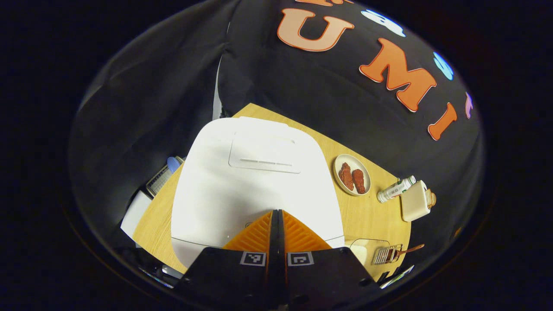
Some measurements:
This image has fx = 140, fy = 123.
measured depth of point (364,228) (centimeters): 34
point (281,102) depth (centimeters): 69
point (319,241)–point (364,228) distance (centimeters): 41
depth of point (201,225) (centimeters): 13
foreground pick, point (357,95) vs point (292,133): point (292,133)
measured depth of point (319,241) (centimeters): 9
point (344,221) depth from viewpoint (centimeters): 35
